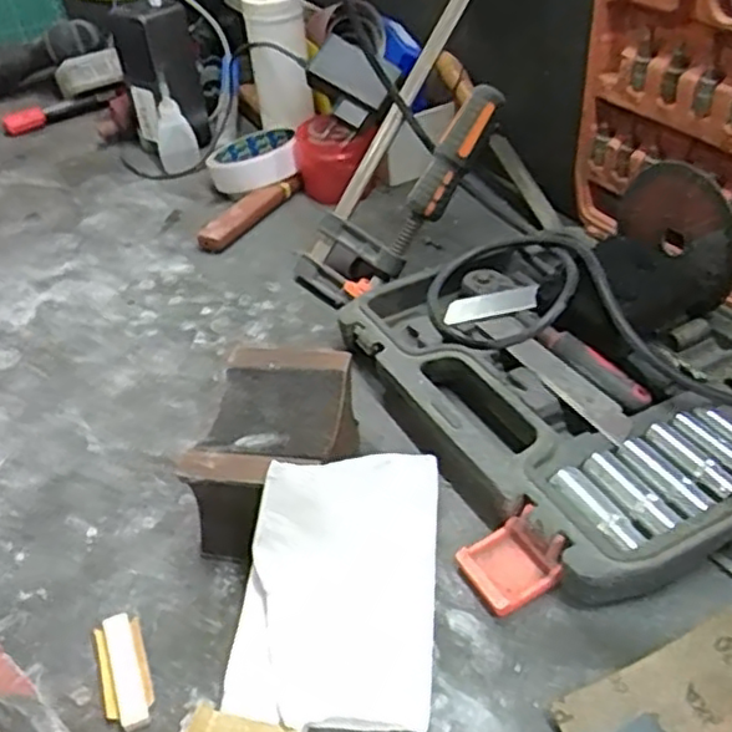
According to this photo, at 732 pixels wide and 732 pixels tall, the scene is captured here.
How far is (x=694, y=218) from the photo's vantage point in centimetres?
42.5

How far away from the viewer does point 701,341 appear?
0.445 metres

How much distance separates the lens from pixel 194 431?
44.9cm

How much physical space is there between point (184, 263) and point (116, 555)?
27.3 centimetres

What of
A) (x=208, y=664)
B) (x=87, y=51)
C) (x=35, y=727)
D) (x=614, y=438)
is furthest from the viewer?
(x=87, y=51)

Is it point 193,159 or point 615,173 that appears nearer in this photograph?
point 615,173

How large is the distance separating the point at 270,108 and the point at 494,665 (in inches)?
21.27

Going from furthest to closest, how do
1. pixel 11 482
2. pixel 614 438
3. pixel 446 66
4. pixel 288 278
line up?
pixel 446 66 → pixel 288 278 → pixel 11 482 → pixel 614 438

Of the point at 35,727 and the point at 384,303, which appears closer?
the point at 35,727

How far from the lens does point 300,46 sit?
647 millimetres

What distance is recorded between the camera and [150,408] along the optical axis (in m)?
0.469

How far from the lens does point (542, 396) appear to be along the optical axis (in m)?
0.418

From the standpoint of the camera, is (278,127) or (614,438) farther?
(278,127)

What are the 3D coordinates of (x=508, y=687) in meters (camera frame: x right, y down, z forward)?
(0.058, 0.131, 0.315)

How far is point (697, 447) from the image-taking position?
0.373 m

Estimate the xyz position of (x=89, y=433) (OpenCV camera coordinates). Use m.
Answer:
(-0.161, 0.039, 0.450)

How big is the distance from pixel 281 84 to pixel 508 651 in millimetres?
512

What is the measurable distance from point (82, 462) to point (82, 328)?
0.446 ft

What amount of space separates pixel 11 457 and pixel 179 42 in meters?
0.428

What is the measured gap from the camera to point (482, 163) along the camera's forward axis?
63.2cm

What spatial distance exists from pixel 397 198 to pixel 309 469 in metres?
0.363

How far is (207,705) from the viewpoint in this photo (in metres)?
0.319

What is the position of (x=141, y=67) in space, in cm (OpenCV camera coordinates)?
(-20.2, -26.8, 69.7)
